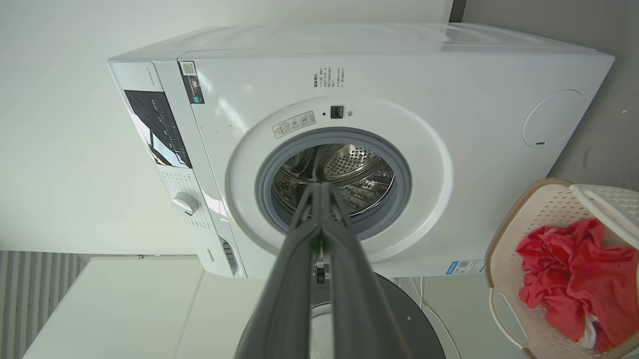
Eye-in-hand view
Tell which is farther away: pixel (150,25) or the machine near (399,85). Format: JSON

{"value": "pixel (150,25)"}

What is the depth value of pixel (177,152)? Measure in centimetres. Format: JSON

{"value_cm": 47.4}

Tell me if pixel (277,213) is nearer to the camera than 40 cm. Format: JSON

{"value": false}

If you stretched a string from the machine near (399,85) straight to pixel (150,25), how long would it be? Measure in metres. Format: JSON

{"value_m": 0.882}

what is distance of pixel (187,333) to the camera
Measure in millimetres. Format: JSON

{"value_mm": 1178}

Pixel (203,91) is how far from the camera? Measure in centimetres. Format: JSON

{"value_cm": 39.8}

